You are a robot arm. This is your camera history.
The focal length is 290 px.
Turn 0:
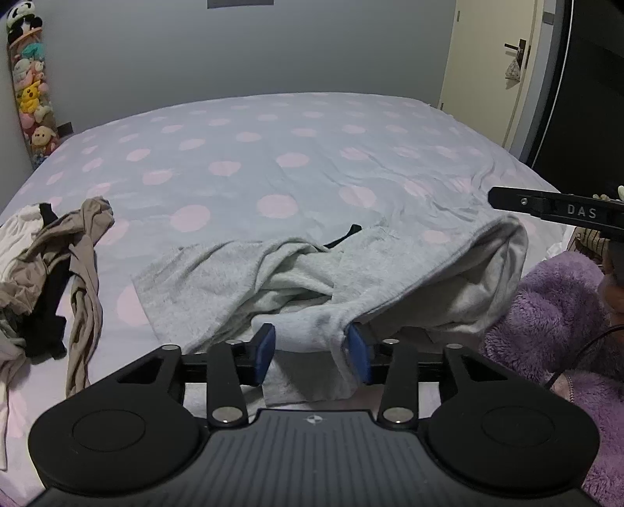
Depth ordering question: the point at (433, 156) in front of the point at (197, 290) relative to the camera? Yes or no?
No

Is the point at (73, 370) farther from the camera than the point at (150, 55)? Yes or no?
No

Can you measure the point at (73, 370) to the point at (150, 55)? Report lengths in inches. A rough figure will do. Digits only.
73

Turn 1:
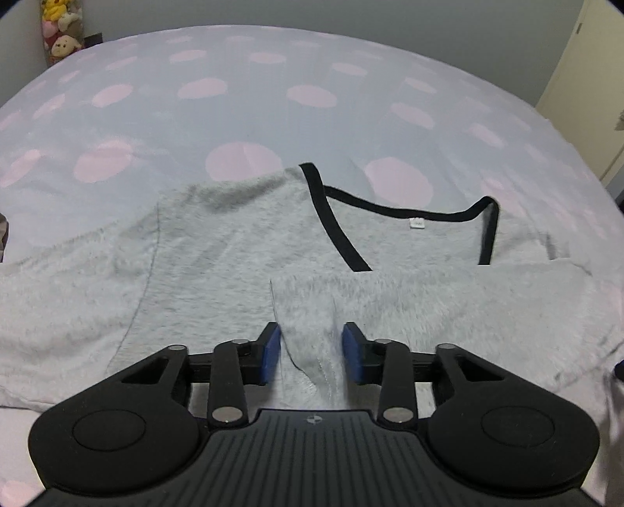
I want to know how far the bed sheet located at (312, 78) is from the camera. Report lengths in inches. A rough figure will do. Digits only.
15

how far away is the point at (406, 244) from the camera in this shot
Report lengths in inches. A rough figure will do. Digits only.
8

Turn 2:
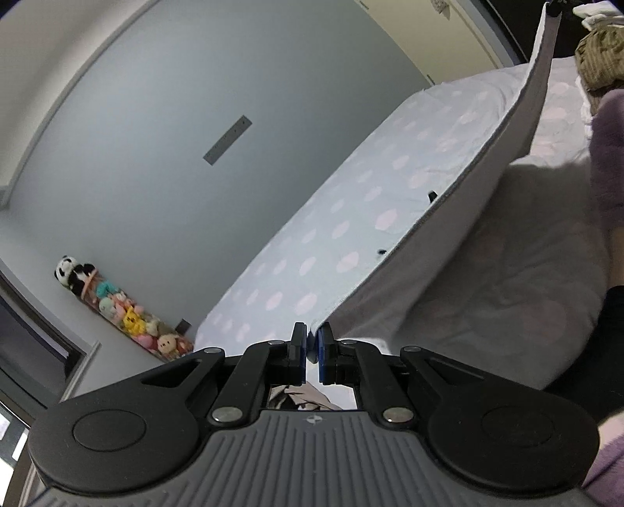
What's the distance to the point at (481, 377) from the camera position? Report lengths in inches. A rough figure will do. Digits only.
3

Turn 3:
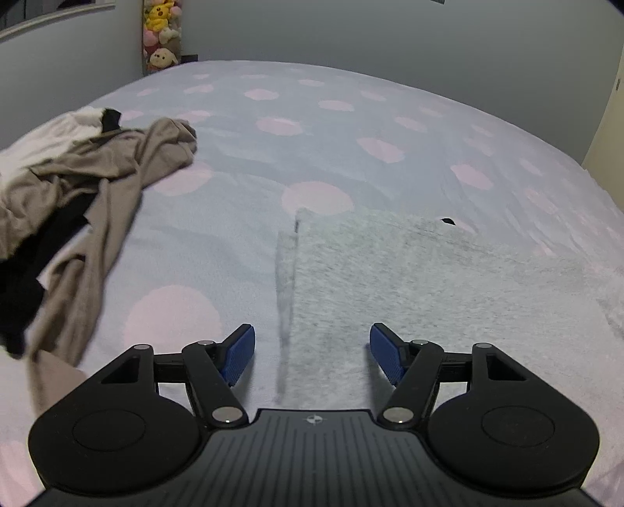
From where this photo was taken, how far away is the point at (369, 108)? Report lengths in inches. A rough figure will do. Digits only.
20

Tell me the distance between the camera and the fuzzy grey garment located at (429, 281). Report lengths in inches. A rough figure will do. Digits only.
8

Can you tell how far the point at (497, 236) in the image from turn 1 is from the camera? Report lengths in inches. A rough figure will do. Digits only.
9

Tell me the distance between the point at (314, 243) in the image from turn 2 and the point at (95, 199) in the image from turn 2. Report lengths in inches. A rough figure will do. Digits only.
70

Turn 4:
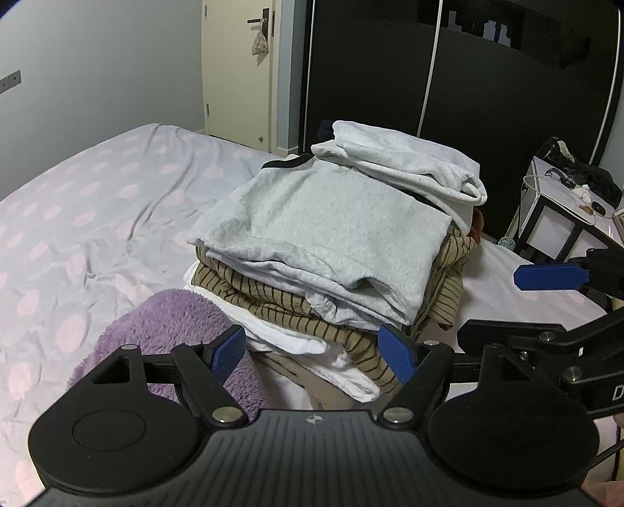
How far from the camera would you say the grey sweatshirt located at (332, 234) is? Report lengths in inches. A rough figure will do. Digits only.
13

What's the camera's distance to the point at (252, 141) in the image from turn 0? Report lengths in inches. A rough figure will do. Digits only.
26

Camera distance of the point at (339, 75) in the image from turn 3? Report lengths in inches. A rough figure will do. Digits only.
29

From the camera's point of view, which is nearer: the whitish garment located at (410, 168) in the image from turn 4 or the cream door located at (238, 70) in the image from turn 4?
whitish garment

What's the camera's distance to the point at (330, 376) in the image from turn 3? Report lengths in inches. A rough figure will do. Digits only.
6

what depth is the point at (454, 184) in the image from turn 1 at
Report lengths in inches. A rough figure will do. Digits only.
11

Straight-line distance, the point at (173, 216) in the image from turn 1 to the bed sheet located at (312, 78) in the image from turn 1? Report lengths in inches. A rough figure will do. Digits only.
13

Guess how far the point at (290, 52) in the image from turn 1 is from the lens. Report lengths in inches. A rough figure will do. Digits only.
18

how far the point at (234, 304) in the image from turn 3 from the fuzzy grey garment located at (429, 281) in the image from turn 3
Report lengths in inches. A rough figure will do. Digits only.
6

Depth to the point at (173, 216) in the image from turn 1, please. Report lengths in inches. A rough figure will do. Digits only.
7

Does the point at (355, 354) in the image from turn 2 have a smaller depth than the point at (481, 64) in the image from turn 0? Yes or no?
Yes

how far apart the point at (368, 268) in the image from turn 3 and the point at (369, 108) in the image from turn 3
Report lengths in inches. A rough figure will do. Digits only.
17

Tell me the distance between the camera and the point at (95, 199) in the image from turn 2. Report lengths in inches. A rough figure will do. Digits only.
64

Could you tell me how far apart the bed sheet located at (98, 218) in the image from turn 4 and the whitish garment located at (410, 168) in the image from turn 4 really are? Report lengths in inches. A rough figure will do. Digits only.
26

